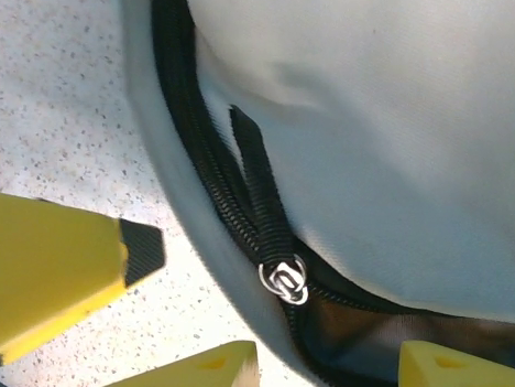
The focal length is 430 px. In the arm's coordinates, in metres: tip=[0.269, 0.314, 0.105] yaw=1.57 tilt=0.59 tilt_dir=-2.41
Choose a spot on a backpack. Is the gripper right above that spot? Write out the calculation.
Backpack: at (406, 133)
Where the gripper would land: (385, 310)
Gap right in the picture ≈ 0.007 m
Gap up in the picture ≈ 0.054 m
Picture right, in the arm's axes = (cos(yaw), sin(yaw)) = (cos(1.57), sin(1.57)) = (0.001, 1.000)
Picture up, in the arm's axes = (-sin(yaw), cos(yaw)) = (-1.000, 0.001)
Move = gap right · picture right + gap up · picture up = 0.007 · (0.001, 1.000) + 0.054 · (-1.000, 0.001) = (-0.054, 0.007) m
Target = tip + move = (0.269, 0.314) + (-0.054, 0.007) = (0.215, 0.321) m
Length of the move = √((-0.054)² + 0.007²) = 0.054 m
Lined up (within 0.02 m)? 0.054 ≥ 0.02, so no
